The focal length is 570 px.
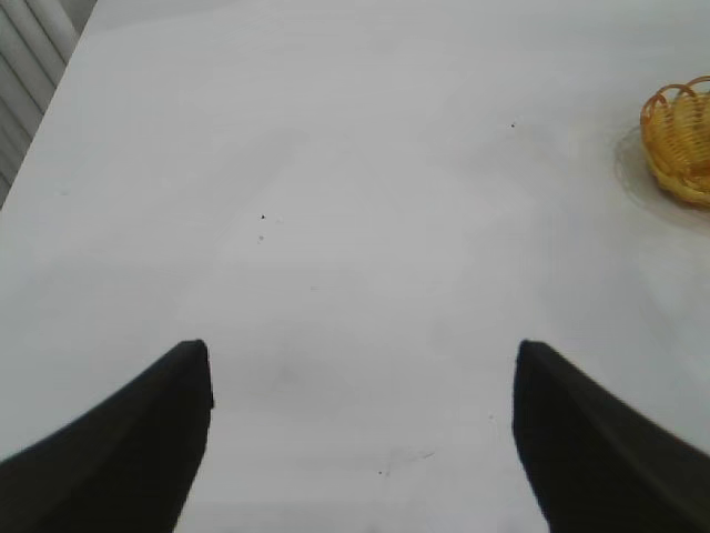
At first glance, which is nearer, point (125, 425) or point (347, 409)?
point (125, 425)

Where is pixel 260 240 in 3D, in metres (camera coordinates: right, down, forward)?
(-0.073, -0.008, 0.408)

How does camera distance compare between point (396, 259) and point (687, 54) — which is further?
point (687, 54)

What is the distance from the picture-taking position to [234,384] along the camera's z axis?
1.138 feet

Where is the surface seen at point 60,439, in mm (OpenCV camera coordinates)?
(-43, 27, 83)

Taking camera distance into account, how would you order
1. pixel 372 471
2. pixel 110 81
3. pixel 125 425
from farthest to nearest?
1. pixel 110 81
2. pixel 372 471
3. pixel 125 425

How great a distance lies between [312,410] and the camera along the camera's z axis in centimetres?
33.7

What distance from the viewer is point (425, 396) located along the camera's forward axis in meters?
0.341

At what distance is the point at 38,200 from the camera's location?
431 millimetres

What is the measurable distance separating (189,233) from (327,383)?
0.153m

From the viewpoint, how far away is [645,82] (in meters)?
0.502

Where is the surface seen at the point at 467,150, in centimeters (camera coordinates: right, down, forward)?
(8.4, -8.0, 45.6)

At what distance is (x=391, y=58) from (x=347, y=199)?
0.171 metres

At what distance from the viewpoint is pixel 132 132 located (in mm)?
472

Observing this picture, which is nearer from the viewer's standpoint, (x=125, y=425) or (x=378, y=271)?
(x=125, y=425)

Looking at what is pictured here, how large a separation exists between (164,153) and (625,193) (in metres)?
0.356

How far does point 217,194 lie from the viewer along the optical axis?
433 millimetres

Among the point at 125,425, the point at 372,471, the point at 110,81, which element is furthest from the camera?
the point at 110,81

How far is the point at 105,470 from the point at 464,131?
1.405 ft

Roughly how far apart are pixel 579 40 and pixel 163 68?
0.383 metres

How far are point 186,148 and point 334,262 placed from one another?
164 millimetres

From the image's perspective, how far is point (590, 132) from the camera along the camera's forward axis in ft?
1.533

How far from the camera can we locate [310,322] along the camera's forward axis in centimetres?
37.0
